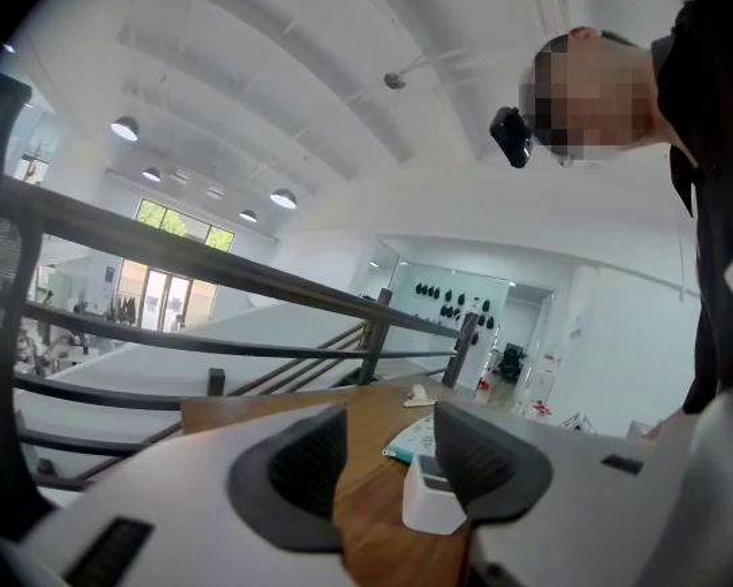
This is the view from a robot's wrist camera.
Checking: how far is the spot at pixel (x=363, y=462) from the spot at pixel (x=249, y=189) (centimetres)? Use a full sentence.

The actual distance between the spot at pixel (x=363, y=462) and the spot at pixel (x=249, y=189) is close to 735.1 cm.

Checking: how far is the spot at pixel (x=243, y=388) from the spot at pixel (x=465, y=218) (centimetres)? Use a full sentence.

The actual distance between the spot at pixel (x=243, y=388) and the spot at pixel (x=465, y=218) is close to 332.4 cm.

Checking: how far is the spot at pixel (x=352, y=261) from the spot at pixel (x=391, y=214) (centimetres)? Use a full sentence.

The actual distance between the spot at pixel (x=352, y=261) and the spot at pixel (x=391, y=214) is close to 116.4 cm.

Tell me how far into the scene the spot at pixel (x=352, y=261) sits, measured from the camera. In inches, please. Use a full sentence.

Seen from the camera, the spot at pixel (x=352, y=261) lies at a depth of 154.4 in.

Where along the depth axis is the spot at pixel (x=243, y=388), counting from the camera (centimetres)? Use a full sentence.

Looking through the camera, the spot at pixel (x=243, y=388) is about 185.8 cm away.

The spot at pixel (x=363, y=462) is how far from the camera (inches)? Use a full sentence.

In this image, the depth of the spot at pixel (x=363, y=462) is roughly 12.2 in.

